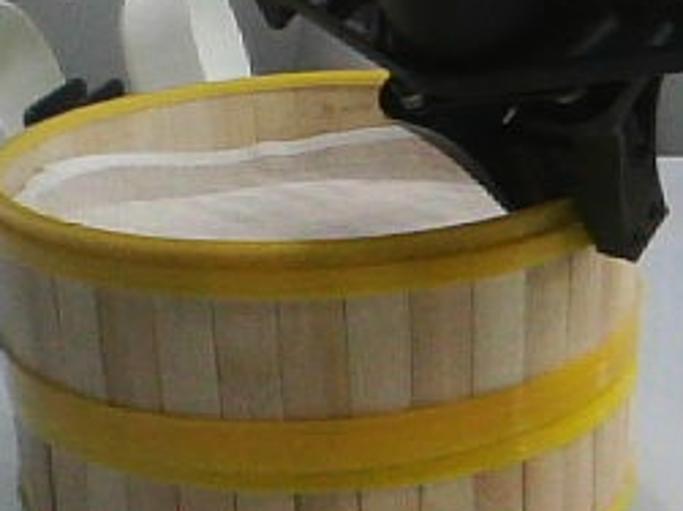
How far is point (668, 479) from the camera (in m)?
0.511
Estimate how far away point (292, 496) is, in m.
0.382
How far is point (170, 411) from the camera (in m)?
0.372
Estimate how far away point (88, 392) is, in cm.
38.2
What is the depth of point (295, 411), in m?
0.366
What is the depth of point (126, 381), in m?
0.373
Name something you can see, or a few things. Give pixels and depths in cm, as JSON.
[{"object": "bamboo steamer tray yellow rim", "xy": [295, 270], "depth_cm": 35.1}]
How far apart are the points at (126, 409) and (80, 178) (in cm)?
15.2
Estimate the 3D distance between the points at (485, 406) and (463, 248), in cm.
4.7
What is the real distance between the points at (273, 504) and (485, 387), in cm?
6.9
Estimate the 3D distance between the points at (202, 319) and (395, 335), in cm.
5.2
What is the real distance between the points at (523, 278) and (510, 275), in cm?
0.5
